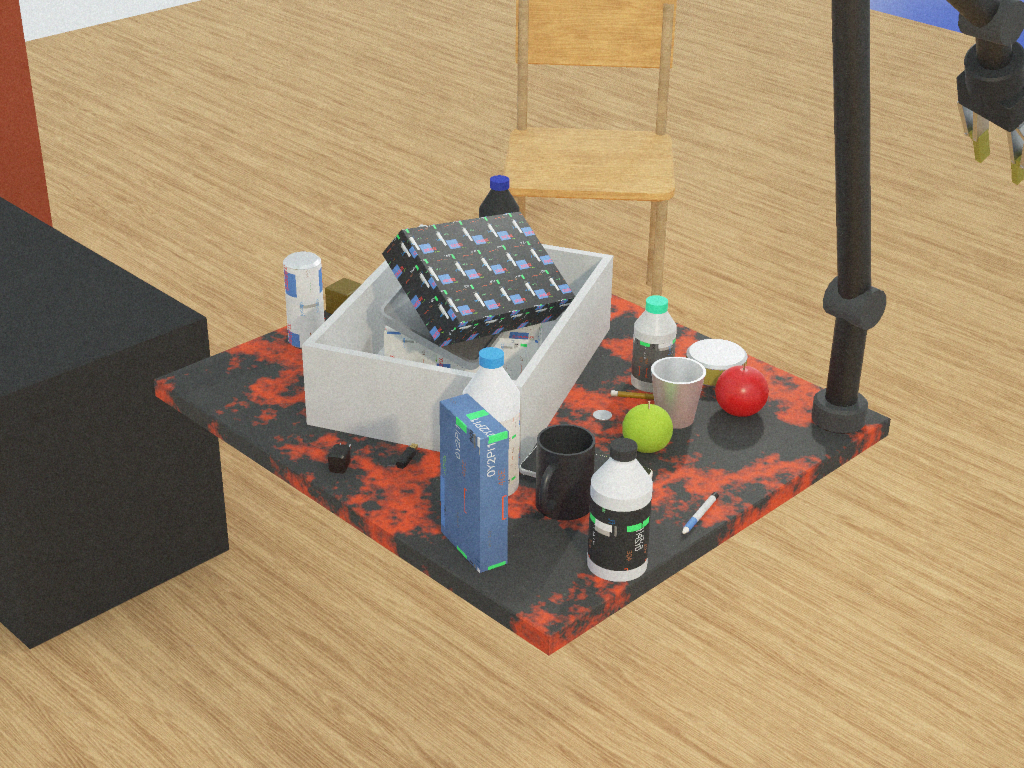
**Width of the box at <477, 277> please. Give it in metres. Format: JSON**
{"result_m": 0.16}

**I'd like to know the distance between the plug at <407, 456> and the bottle at <652, 341>. Give it in metres. Format: JSON**
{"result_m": 0.38}

